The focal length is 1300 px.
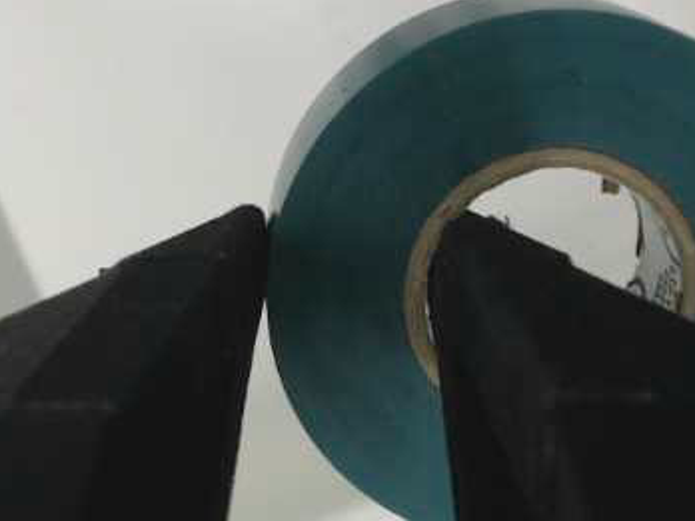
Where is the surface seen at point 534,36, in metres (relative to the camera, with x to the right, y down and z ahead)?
(0.021, -0.025, 0.141)

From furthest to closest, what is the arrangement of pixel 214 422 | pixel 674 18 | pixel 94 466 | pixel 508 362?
pixel 674 18 > pixel 214 422 > pixel 508 362 > pixel 94 466

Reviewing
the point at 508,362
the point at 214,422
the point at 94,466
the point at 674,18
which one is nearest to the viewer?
the point at 94,466

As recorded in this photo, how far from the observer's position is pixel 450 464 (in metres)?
0.144

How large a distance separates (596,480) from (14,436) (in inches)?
1.49

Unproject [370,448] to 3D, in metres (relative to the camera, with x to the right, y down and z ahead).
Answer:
(0.003, 0.022, 0.151)

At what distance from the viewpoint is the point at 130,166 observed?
30.5 centimetres

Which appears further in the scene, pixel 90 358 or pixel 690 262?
pixel 690 262

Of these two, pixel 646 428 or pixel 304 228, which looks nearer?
pixel 646 428

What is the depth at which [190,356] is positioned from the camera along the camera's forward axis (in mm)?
119

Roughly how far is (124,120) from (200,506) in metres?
0.190

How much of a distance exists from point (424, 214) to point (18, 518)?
0.073 m

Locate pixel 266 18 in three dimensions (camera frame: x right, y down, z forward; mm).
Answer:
(-19, -57, 304)

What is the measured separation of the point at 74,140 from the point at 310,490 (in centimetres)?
9.8

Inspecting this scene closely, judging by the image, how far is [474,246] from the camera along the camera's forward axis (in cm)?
13.5

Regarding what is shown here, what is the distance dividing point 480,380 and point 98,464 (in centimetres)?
5.0

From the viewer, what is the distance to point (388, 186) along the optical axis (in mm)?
143

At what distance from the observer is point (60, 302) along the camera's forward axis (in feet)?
0.383

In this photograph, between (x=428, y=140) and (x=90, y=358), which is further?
(x=428, y=140)

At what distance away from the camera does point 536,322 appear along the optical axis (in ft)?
0.358

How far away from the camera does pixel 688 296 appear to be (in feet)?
0.484

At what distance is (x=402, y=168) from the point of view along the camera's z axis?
0.143 m

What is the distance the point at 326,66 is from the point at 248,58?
0.019 metres
